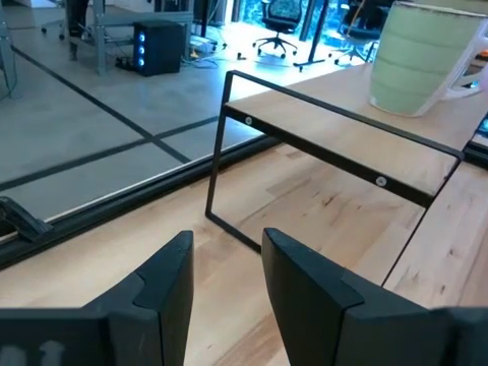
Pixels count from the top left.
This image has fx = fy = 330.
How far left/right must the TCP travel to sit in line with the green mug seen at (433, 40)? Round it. Right: 21cm
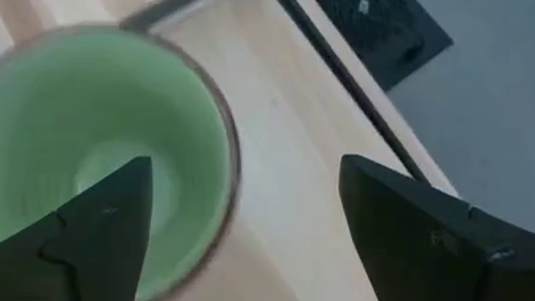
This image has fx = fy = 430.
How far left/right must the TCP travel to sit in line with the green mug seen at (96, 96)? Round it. Left: 5cm
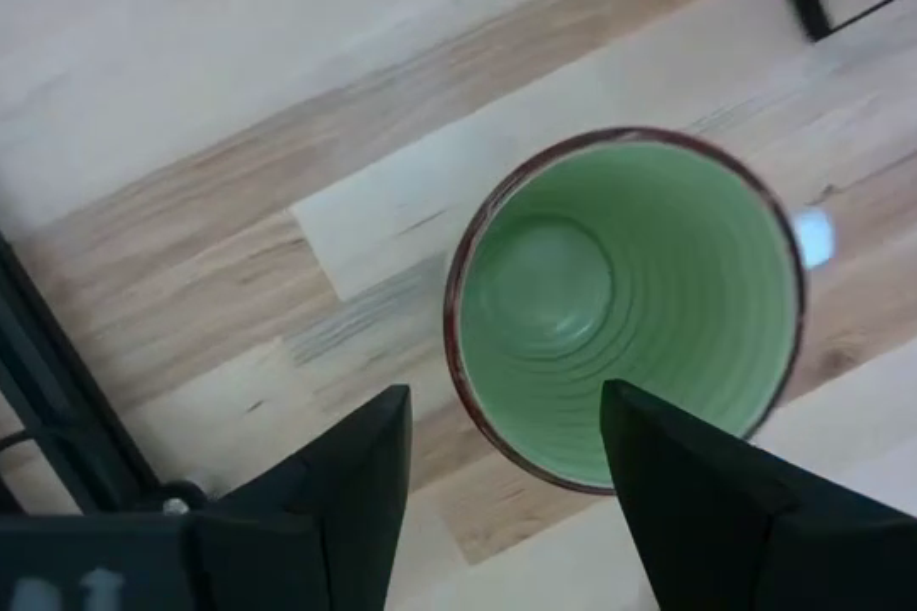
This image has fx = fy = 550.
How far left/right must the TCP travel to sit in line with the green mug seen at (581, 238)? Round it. Right: 4cm
